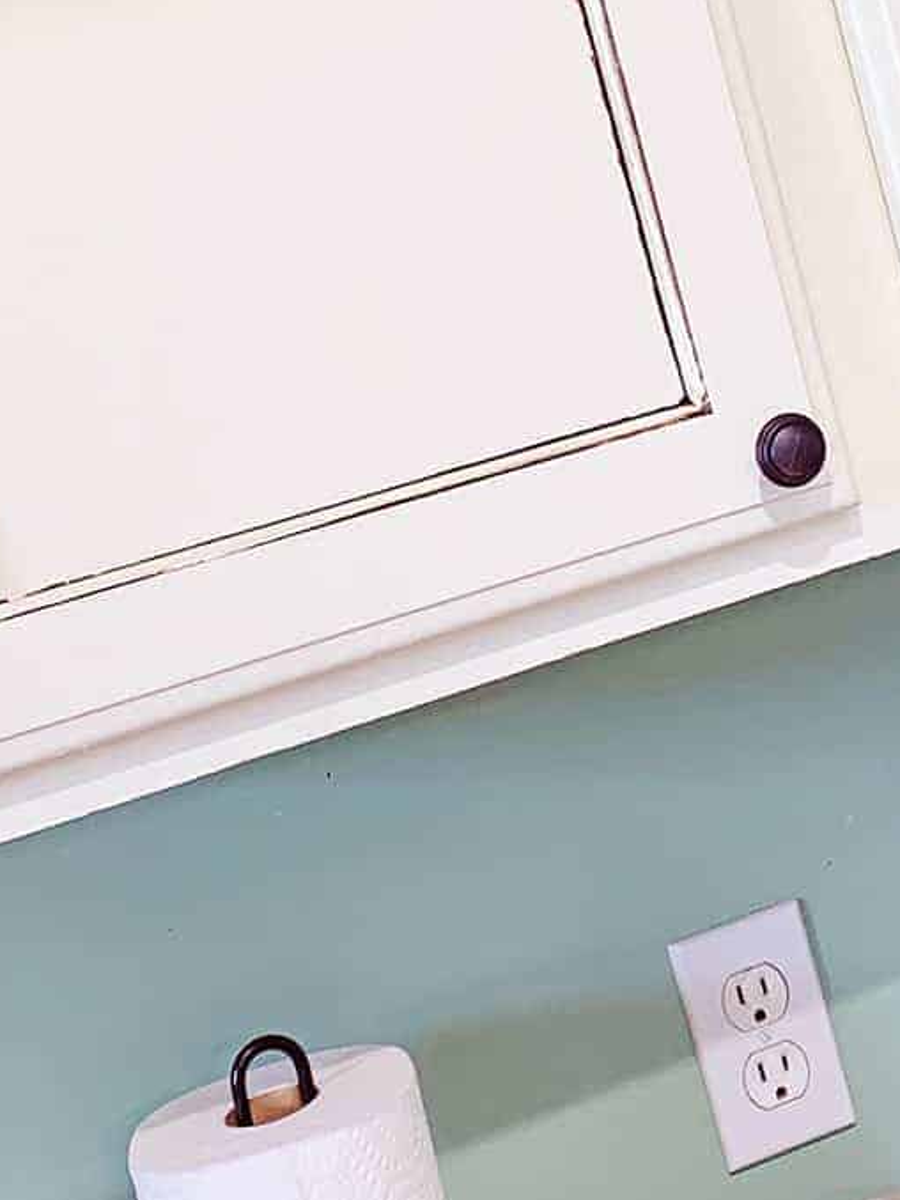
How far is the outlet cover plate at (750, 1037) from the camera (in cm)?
139.7
